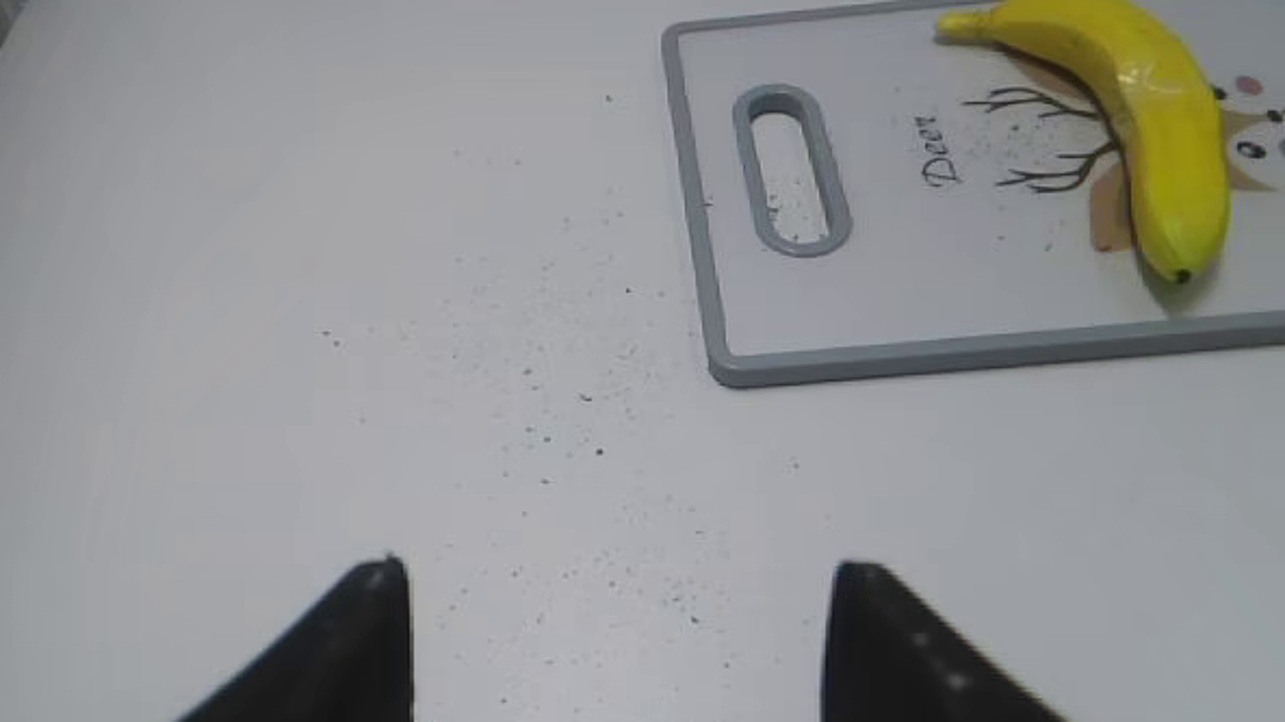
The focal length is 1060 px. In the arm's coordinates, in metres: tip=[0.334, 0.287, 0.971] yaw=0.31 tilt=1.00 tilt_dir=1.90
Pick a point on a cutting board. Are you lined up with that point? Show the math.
Cutting board: pixel (982, 334)
Where the gripper would land, going straight down: below the picture
Error right in the picture ≈ 0.139 m
Error up in the picture ≈ 0.208 m
Picture right, in the arm's axes = (cos(yaw), sin(yaw)) = (cos(0.31), sin(0.31)) = (0.952, 0.305)
Picture up, in the arm's axes = (-sin(yaw), cos(yaw)) = (-0.305, 0.952)
Move = error right * picture right + error up * picture up = 0.139 * (0.952, 0.305) + 0.208 * (-0.305, 0.952) = (0.069, 0.240) m
New position = tip + move = (0.334, 0.287) + (0.069, 0.240) = (0.403, 0.527) m
Distance to move = sqrt(0.069^2 + 0.240^2) = 0.250 m
Lined up (within 0.02 m)? 0.250 >= 0.02, so no
